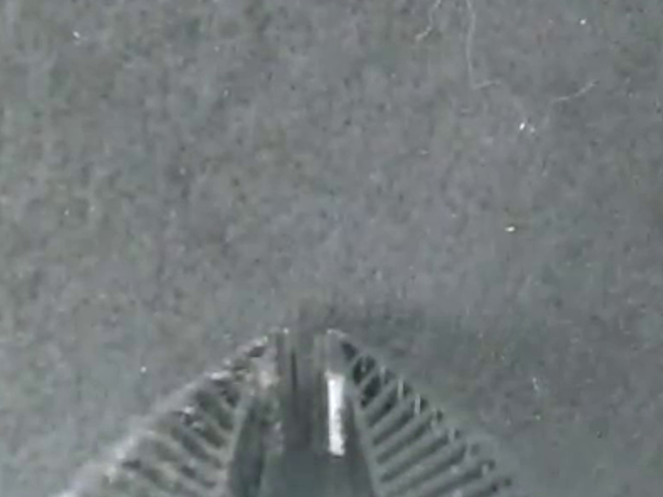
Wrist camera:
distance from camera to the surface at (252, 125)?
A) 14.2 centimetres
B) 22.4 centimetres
A
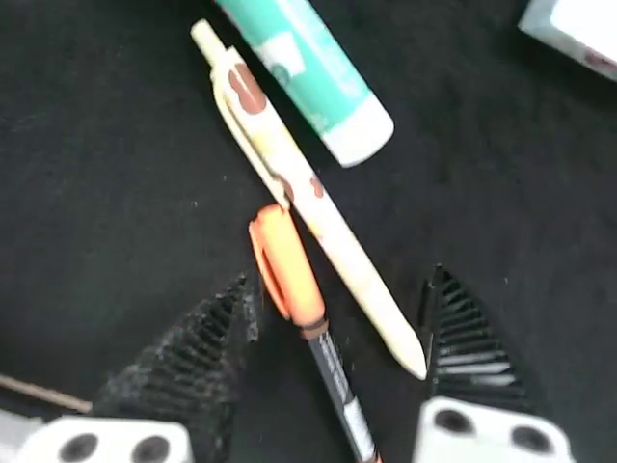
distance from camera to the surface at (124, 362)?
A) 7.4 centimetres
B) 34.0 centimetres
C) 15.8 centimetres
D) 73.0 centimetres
C
